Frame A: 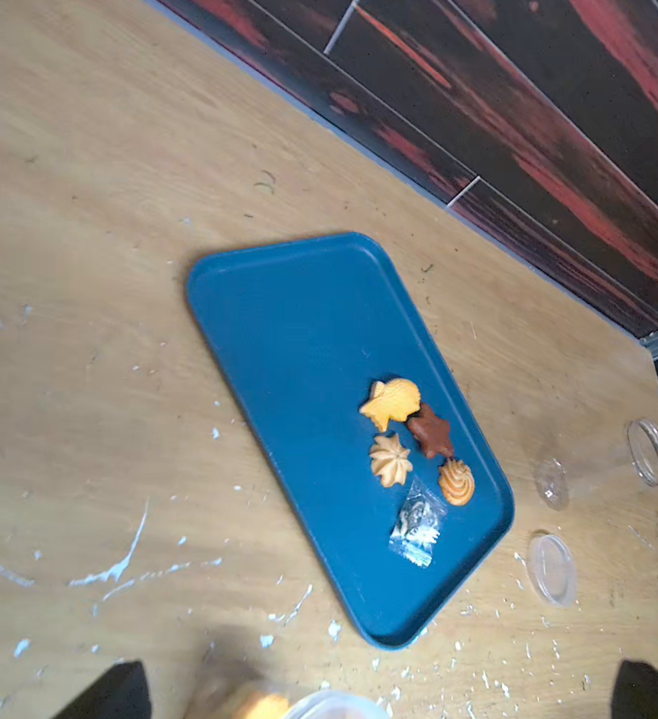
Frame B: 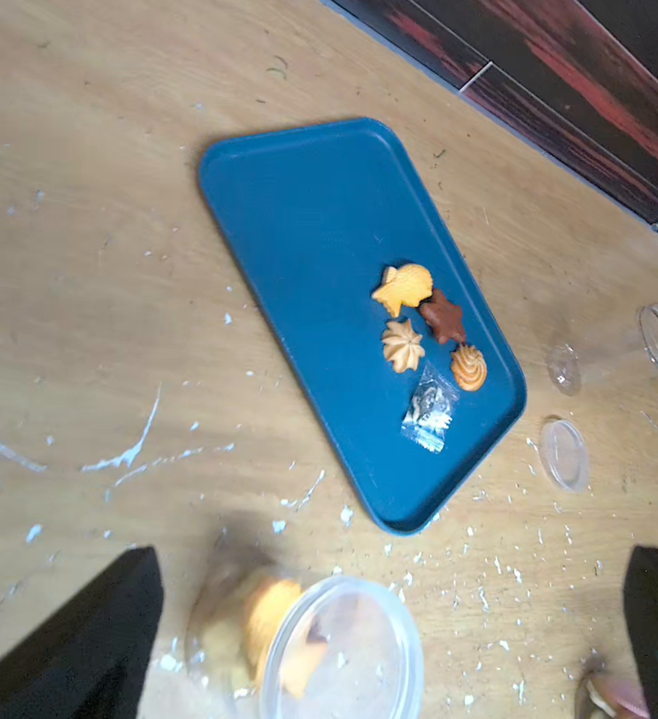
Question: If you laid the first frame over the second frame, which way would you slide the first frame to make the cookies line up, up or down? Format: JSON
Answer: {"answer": "up"}

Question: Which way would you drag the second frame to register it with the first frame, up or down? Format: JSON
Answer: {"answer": "down"}

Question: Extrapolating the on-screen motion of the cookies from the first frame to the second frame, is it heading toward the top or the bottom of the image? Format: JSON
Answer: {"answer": "the top"}

